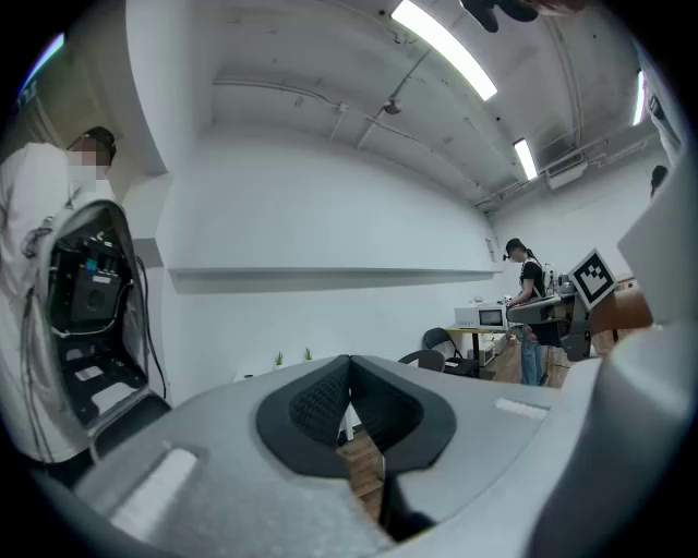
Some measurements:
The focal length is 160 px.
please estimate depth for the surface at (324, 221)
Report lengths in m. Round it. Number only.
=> 1.3
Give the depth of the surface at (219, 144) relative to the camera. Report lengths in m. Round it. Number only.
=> 1.1
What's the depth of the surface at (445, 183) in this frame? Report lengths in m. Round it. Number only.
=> 2.7
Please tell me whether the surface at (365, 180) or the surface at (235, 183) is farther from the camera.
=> surface at (365, 180)
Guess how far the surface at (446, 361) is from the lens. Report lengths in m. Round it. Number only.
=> 1.6
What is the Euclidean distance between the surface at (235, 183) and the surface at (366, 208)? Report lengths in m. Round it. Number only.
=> 1.2
